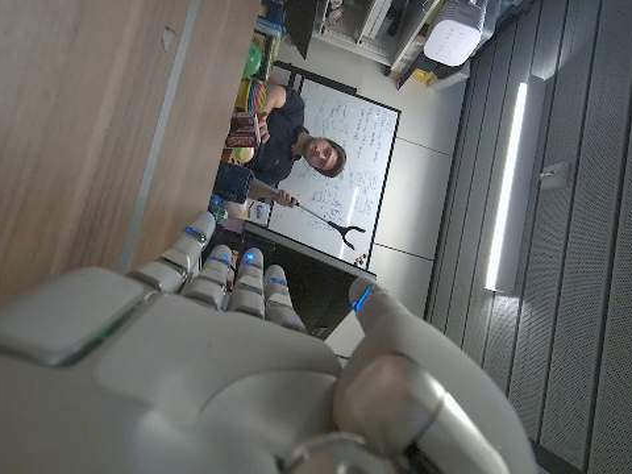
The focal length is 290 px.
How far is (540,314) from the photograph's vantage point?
4.364 feet

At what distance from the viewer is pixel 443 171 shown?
212.6 centimetres

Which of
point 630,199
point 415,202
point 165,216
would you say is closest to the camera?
point 165,216

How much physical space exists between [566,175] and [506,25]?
1.085 metres

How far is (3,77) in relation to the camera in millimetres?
125

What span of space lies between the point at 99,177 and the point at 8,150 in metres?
0.073

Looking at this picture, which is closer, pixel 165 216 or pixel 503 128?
pixel 165 216

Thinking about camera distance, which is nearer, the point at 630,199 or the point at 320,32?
the point at 630,199

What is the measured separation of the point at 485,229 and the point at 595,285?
67.8cm

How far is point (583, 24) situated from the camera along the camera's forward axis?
1.362m

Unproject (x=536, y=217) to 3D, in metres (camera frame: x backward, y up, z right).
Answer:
(-1.438, 0.084, 1.073)

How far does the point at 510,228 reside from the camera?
154.3 centimetres

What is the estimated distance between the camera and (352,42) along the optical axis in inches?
77.02

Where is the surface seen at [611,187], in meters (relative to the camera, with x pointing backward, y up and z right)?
(-1.128, 0.173, 1.126)

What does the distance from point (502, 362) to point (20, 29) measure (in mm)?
1849

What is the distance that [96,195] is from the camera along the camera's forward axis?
20.8 cm

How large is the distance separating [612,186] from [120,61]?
5.126 ft

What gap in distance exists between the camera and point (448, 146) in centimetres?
210.2

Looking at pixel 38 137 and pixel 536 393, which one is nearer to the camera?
pixel 38 137

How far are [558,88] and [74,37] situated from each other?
1.890 meters

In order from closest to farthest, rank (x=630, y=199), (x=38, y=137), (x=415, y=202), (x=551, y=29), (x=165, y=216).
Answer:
1. (x=38, y=137)
2. (x=165, y=216)
3. (x=630, y=199)
4. (x=551, y=29)
5. (x=415, y=202)

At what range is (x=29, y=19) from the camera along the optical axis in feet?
0.431

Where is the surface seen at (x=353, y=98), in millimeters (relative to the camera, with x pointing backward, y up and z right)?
(-1919, 821, 239)
